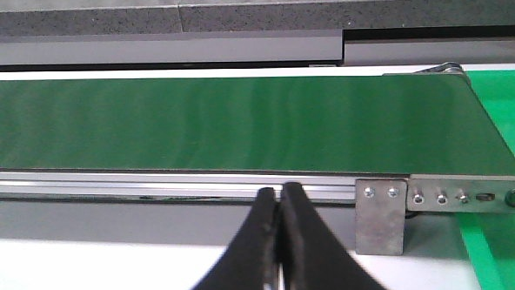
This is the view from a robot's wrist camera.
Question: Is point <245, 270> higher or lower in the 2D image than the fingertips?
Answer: Point <245, 270> is lower in the 2D image.

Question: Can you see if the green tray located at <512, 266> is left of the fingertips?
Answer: no

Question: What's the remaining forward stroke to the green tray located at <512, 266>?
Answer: 0.141 m ahead.

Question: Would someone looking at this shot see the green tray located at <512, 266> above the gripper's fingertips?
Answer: No.

